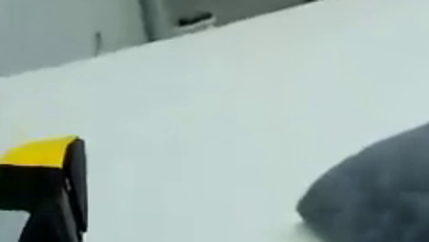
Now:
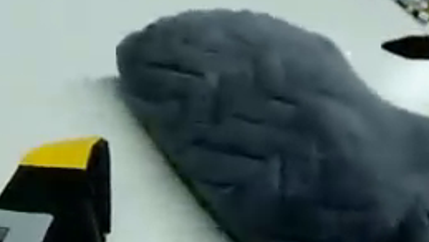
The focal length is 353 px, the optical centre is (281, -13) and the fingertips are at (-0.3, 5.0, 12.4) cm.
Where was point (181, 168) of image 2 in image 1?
out of view
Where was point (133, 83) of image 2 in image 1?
[313, 228]
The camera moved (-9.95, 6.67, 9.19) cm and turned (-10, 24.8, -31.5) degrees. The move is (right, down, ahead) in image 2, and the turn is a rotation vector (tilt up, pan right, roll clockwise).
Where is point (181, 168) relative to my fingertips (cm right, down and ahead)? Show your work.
Match in image 1: out of view, so can't triangulate
Depth by eye ≈ 14.2 cm
Right of the camera ≈ -4.6 cm
Down from the camera ≈ 8.3 cm
From the fingertips = (right, down, depth) − fingertips = (-4.6, 8.3, 14.2) − (-0.3, 5.0, 12.4) = (-4.3, 3.3, 1.8) cm
Between the fingers? no
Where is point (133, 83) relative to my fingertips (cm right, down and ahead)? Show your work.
Match in image 1: (313, 228)
Lens distortion: too large to triangulate
Depth by eye ≈ 15.7 cm
Right of the camera ≈ -7.2 cm
Down from the camera ≈ 4.7 cm
From the fingertips = (right, down, depth) − fingertips = (-7.2, 4.7, 15.7) − (-0.3, 5.0, 12.4) = (-6.9, -0.3, 3.3) cm
Between the fingers? no
